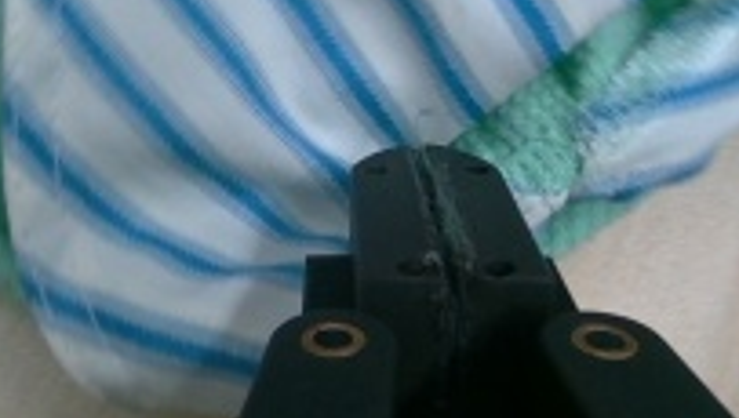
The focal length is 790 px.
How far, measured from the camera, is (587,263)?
0.410 feet

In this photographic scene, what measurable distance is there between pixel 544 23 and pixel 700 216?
48 millimetres

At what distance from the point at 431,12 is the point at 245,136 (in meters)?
0.033

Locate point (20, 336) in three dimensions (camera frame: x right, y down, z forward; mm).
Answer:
(-48, 18, 109)

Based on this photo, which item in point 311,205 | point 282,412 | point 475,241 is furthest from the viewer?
point 311,205

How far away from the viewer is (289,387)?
6.5cm

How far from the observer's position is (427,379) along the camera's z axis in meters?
0.078

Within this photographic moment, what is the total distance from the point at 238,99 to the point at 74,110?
22 millimetres

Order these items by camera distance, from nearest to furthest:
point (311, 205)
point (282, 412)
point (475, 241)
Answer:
1. point (282, 412)
2. point (475, 241)
3. point (311, 205)

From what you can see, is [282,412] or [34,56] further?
[34,56]

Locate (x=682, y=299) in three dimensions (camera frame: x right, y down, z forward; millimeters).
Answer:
(52, 15, 133)

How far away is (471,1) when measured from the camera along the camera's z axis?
4.49 inches

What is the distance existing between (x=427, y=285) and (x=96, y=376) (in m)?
0.044

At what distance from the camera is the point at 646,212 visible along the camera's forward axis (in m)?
0.133

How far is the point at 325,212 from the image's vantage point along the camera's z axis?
0.364 feet

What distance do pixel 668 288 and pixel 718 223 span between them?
0.052 feet

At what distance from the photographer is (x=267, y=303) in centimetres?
10.0

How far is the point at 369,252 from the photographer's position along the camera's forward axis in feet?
0.269

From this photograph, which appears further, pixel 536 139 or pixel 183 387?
pixel 536 139

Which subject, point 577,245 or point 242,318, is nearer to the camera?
point 242,318

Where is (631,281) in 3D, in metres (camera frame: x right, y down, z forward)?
(0.043, 0.012, 0.132)

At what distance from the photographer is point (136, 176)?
103 mm

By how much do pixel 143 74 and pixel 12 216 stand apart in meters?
0.025
